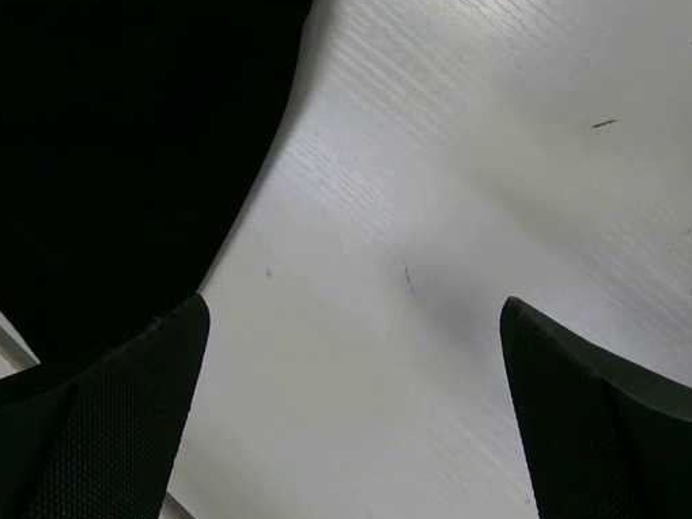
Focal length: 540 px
Operator: What distance is point (x=350, y=113) from the camera at in m?
Robot: ~0.215 metres.
Operator: What distance is point (x=520, y=265) from the camera at in m?
Robot: ~0.206 metres.
Operator: What distance is point (x=253, y=431) from the camera at in m?
Robot: ~0.305 metres.
Operator: What distance is point (x=669, y=139) from the camera at in m?
Robot: ~0.169 metres.
Operator: What distance is point (x=460, y=324) from the camera at in m?
Robot: ~0.226 metres.
Operator: What distance is point (x=121, y=439) from the camera at in m?
Robot: ~0.102 metres.
